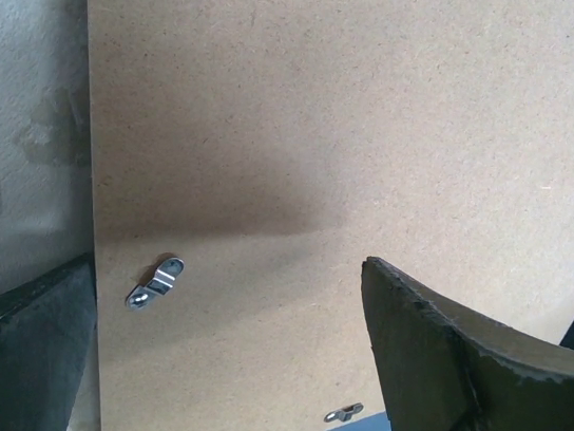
fingertip advance needed to reach the plain brown backing board at pixel (387,95): 3.8 centimetres
TCP lateral offset to the small metal clip at pixel (169,269): left by 2.0 centimetres
the plain brown backing board at pixel (387,95) lateral offset from jaws: right by 5.0 centimetres
